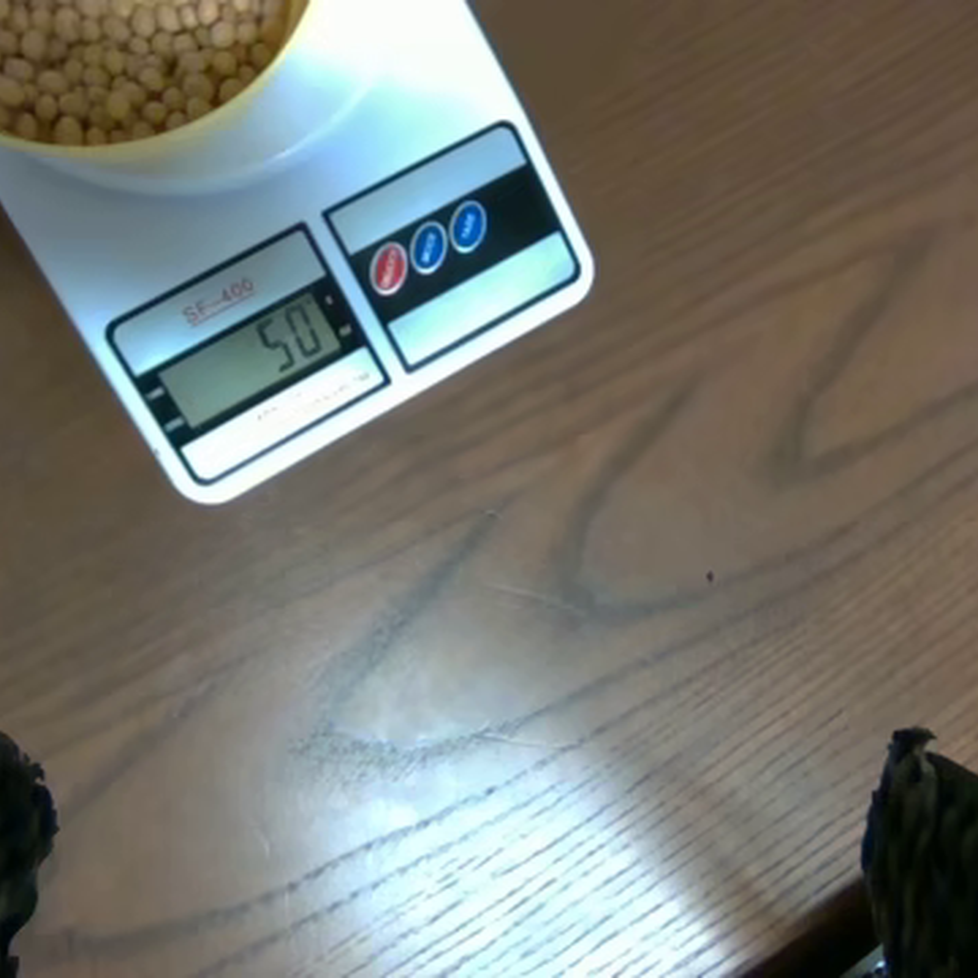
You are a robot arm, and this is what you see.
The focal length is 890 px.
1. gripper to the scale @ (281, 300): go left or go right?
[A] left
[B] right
A
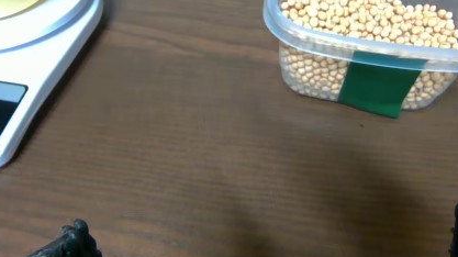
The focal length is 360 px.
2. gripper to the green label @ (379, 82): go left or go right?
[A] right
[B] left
A
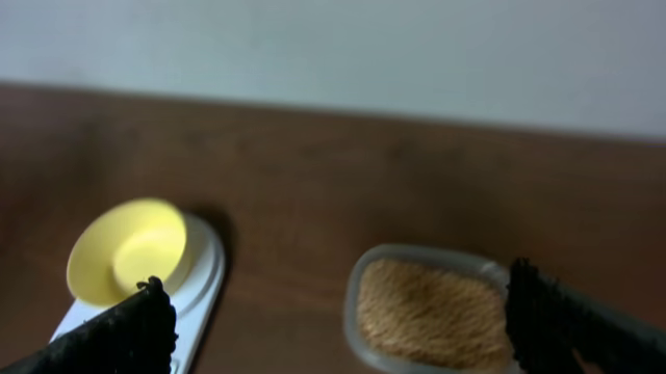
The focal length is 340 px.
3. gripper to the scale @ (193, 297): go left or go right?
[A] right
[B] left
B
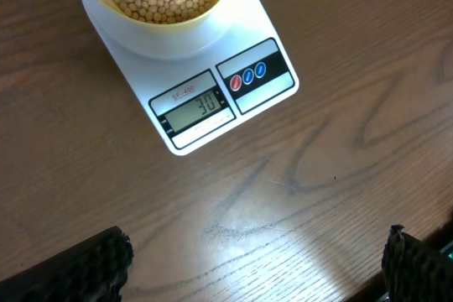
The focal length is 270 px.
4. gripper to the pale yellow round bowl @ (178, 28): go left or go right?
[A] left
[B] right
A
